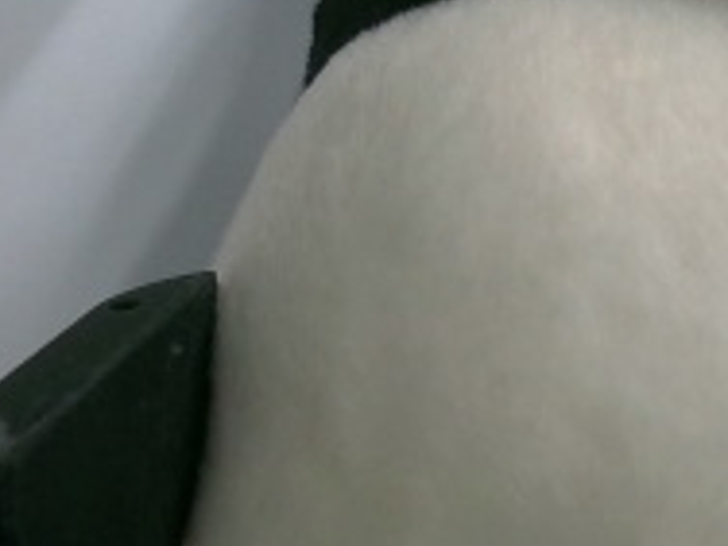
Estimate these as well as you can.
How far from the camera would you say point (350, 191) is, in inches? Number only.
3.2
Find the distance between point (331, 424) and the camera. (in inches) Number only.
3.3
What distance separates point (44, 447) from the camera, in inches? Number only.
2.8
